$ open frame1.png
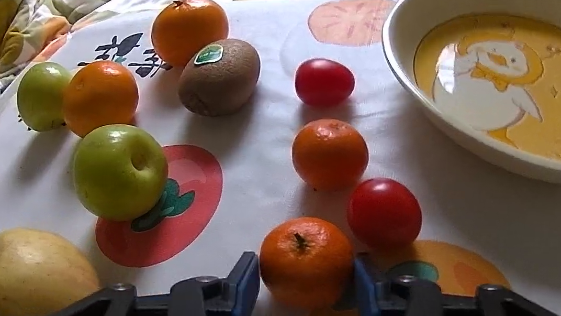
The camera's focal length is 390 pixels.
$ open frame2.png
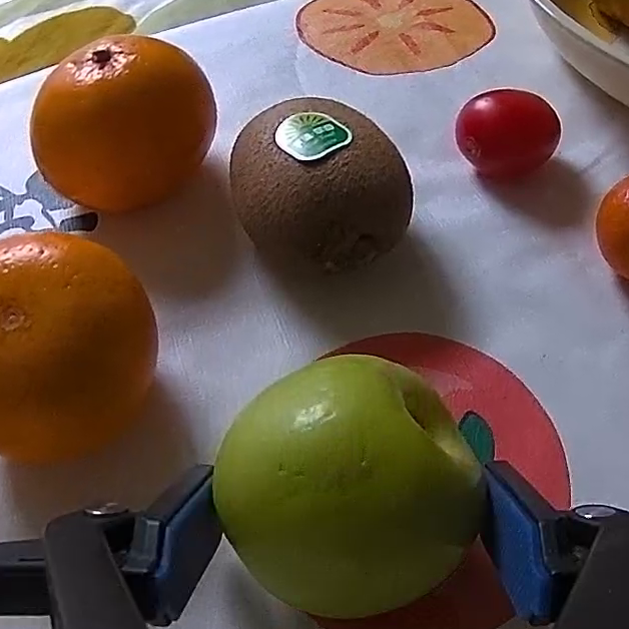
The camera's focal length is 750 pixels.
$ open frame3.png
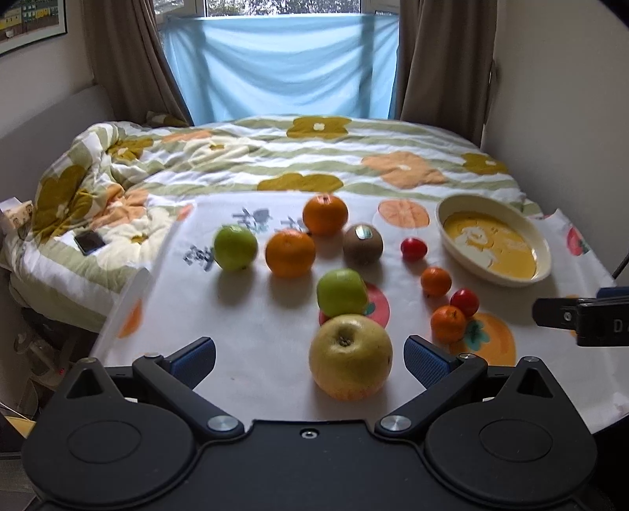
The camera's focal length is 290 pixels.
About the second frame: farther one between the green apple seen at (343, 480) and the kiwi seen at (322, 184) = kiwi
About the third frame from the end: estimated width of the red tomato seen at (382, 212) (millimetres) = 32
